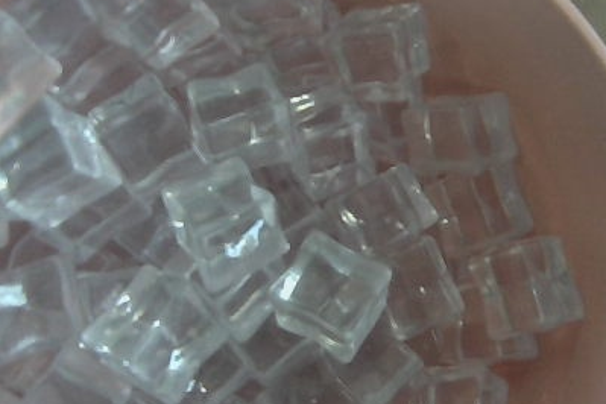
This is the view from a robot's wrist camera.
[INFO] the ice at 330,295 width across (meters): 0.027
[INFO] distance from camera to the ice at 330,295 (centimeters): 18.1
